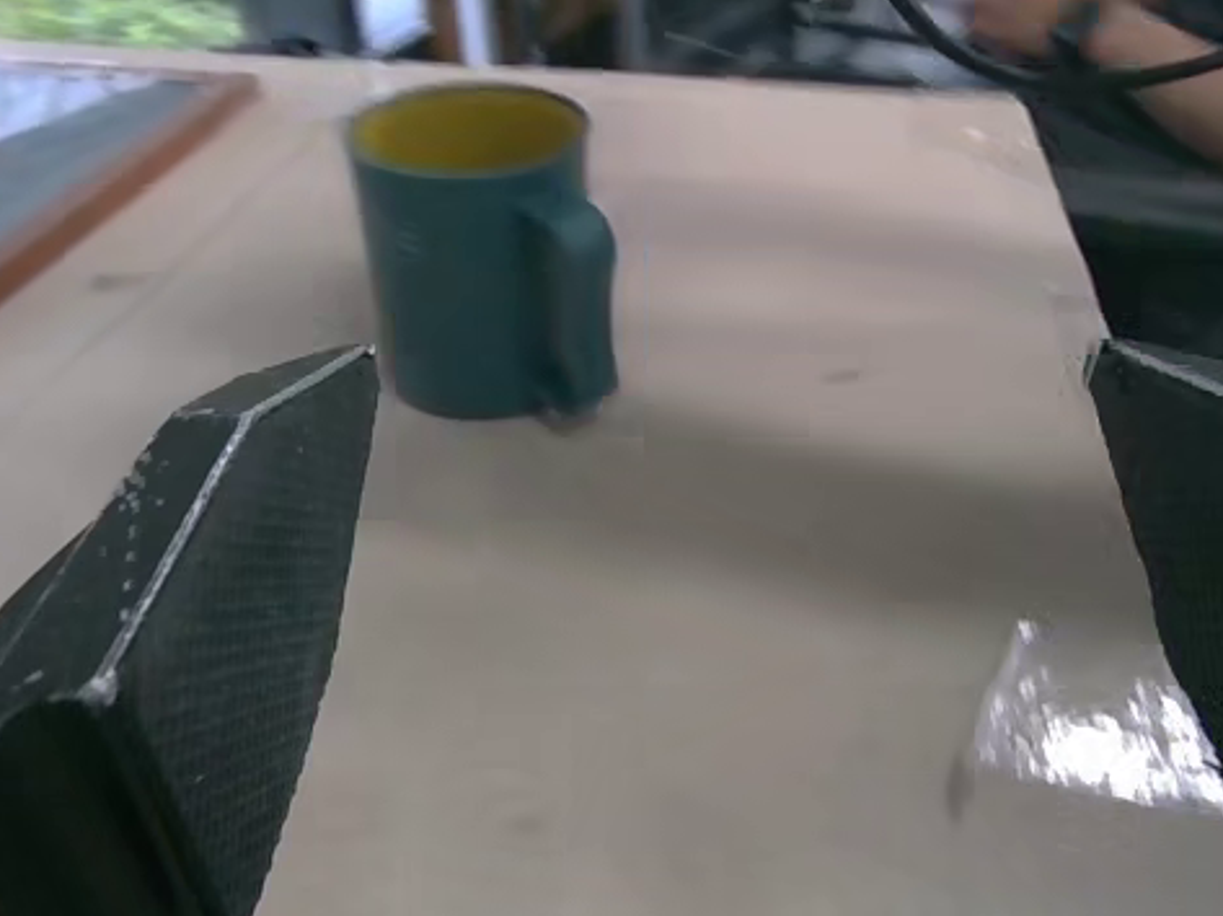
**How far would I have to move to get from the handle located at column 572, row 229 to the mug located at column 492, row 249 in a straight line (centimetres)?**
2.5 centimetres

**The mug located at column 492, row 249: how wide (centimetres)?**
7.6 centimetres

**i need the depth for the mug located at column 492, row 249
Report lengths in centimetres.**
30.6 centimetres

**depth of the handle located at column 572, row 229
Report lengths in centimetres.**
30.1 centimetres

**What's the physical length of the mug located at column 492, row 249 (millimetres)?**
113 millimetres

